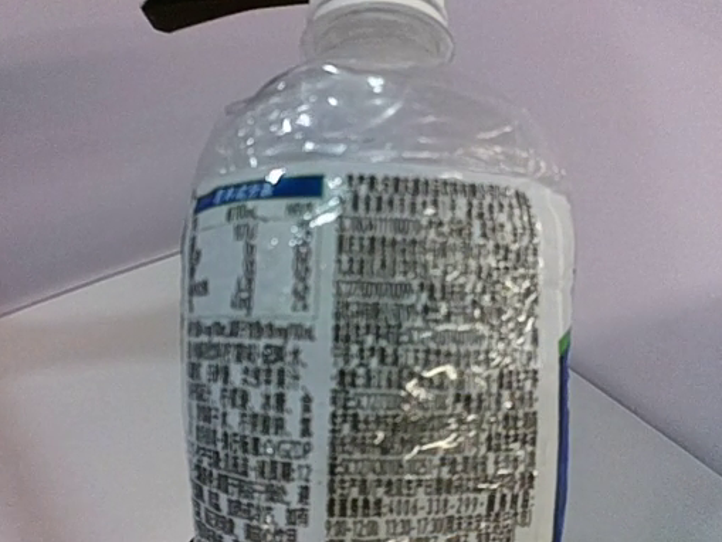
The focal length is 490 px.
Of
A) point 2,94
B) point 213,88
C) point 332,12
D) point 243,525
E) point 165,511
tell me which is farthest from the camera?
point 213,88

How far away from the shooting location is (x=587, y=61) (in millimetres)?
511

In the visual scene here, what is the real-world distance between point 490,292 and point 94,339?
21.79 inches

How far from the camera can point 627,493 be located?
1.527 ft

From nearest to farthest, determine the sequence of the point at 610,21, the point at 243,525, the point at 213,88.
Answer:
1. the point at 243,525
2. the point at 610,21
3. the point at 213,88

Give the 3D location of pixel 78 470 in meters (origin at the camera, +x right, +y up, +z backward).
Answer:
(-0.258, -0.183, -0.366)

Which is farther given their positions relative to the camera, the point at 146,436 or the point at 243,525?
the point at 146,436

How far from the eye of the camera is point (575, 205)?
1.904 feet

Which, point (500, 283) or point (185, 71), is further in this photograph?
point (185, 71)

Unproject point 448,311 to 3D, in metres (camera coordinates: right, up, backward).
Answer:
(0.010, -0.005, -0.054)

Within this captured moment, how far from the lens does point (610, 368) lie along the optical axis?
60.0 centimetres

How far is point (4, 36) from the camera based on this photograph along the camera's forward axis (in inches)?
14.89

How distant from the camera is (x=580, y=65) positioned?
0.52m

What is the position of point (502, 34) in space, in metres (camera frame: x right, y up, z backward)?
(0.188, 0.313, -0.572)

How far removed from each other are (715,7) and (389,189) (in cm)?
58.4

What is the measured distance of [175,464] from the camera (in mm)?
402

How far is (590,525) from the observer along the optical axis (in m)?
0.43

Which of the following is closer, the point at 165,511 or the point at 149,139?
the point at 165,511

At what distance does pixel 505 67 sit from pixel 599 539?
1.907 ft

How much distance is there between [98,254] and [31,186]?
15.5cm

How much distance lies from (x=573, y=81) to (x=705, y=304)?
0.32m

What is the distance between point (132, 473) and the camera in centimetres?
38.2

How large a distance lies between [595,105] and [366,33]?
0.55 m
